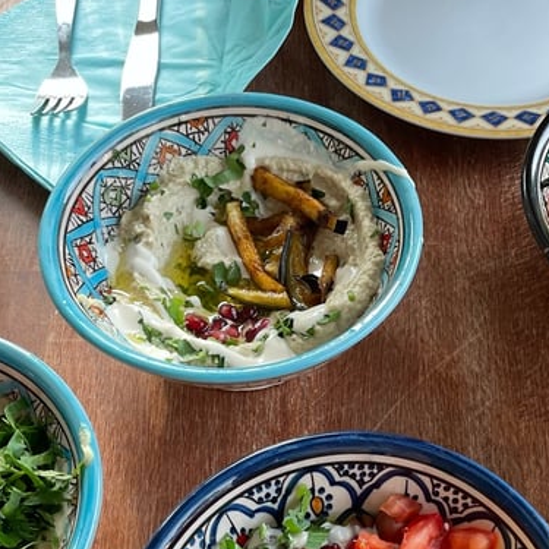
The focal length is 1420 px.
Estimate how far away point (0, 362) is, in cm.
52.4
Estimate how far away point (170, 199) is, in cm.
59.7
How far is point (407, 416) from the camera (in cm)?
58.2
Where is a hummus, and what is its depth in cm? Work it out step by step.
Location: (213, 267)
Edge pixels: (104, 308), (368, 202)
Apparent span = √((368 − 104)² + (308 − 202)²) = 284 px
True span ≈ 11.8 cm
Depth = focal length × true span / apparent span = 1420 × 11.8 / 284 = 59.0 cm
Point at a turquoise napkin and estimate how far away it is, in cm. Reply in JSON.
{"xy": [101, 40], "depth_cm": 70.4}
